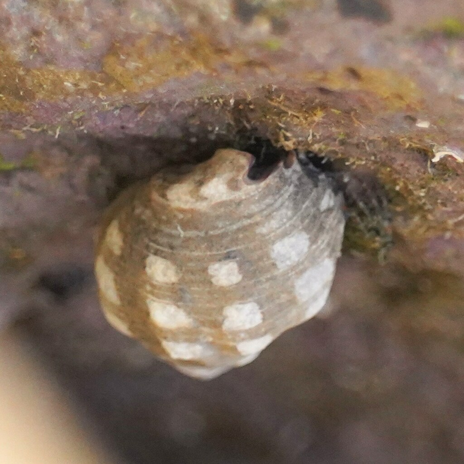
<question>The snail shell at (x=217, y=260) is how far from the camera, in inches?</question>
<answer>2.2 inches.</answer>
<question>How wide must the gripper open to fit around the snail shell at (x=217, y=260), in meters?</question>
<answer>0.019 meters.</answer>
